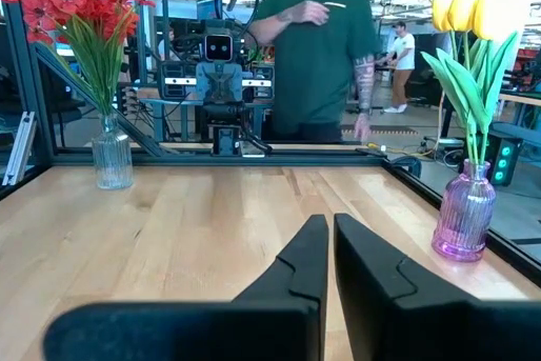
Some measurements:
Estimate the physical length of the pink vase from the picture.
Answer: around 0.128 m
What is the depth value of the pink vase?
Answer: around 0.440 m
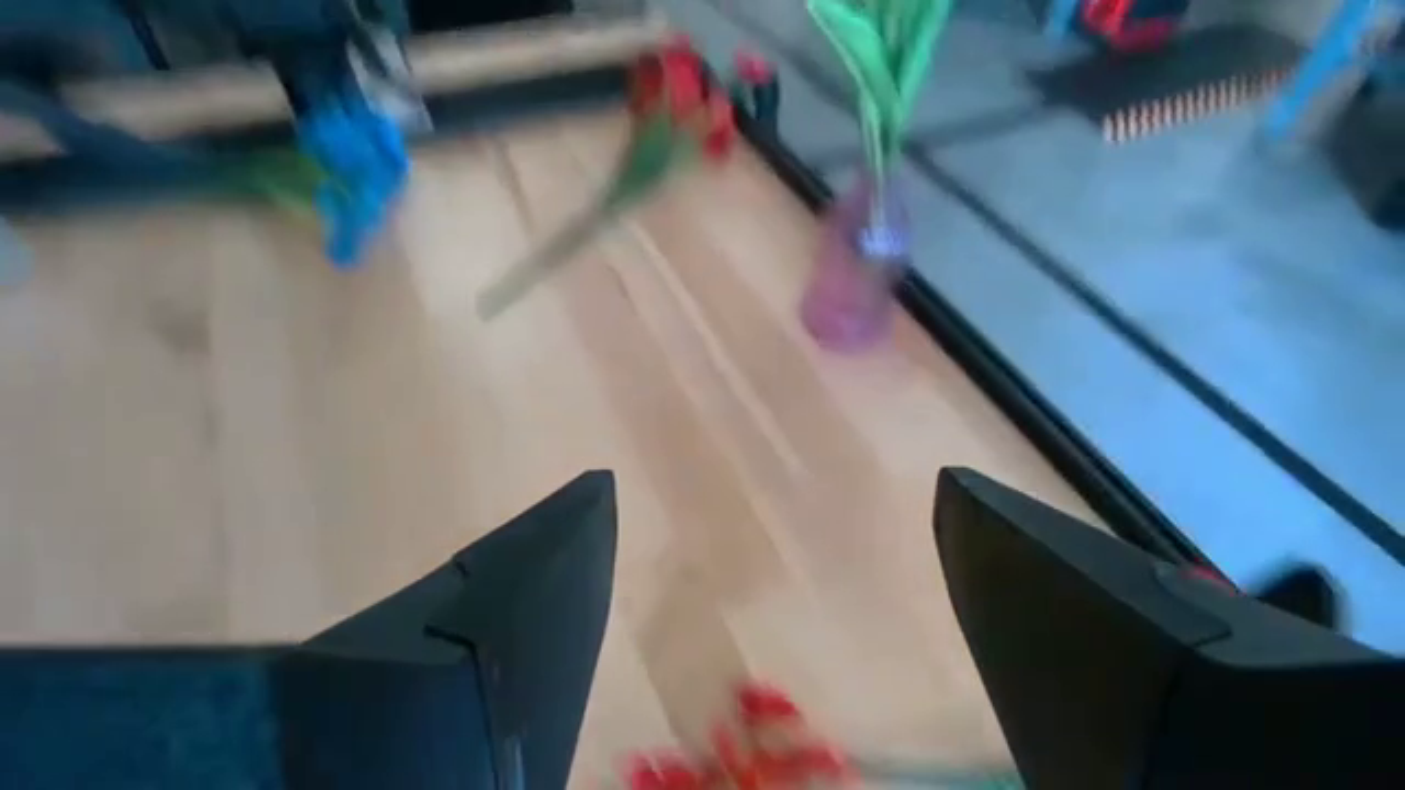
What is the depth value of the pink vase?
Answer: around 0.473 m
